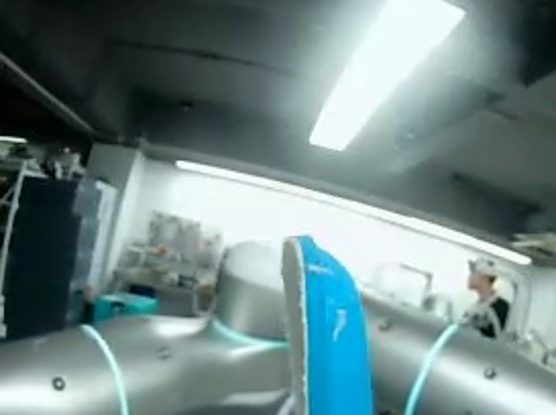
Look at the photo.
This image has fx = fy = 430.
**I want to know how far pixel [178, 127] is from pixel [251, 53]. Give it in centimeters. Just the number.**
193.0

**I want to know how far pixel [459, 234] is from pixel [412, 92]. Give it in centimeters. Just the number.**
243.7

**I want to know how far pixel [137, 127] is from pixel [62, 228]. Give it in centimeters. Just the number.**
366.3

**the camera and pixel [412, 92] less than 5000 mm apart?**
yes

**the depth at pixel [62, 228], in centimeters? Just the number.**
180.3

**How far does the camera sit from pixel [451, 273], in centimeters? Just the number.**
495.8

